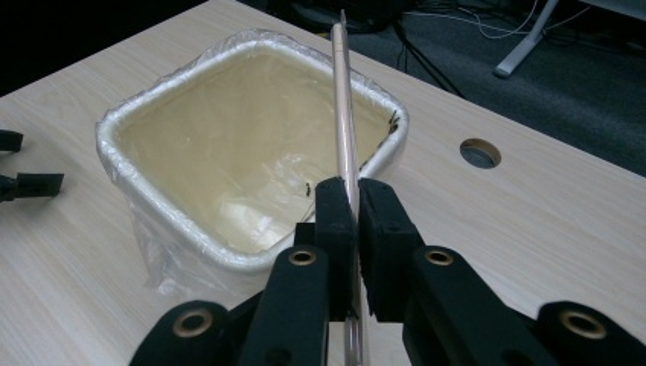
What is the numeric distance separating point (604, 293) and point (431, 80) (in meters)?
1.398

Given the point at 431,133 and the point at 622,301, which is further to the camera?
the point at 431,133

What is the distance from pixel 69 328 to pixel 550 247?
44.9 centimetres

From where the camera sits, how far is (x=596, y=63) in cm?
165.7

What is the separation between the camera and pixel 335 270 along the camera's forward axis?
78 millimetres

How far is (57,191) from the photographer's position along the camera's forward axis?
0.347 metres

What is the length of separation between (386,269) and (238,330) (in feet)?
0.113

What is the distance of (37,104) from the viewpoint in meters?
0.436

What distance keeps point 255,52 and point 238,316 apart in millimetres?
249

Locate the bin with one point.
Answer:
[153,199]

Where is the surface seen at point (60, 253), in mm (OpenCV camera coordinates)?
(-250, 68, 313)

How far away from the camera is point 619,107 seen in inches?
57.47

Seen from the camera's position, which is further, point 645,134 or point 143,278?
point 645,134

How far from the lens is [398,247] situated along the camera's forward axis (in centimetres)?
7.5

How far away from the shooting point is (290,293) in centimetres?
6.0

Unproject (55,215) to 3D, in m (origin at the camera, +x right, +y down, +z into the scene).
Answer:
(-0.274, 0.034, 0.338)

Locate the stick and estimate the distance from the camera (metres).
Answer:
(343, 107), 0.124 metres

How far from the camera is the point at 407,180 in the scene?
14.85 inches

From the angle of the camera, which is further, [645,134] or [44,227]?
[645,134]
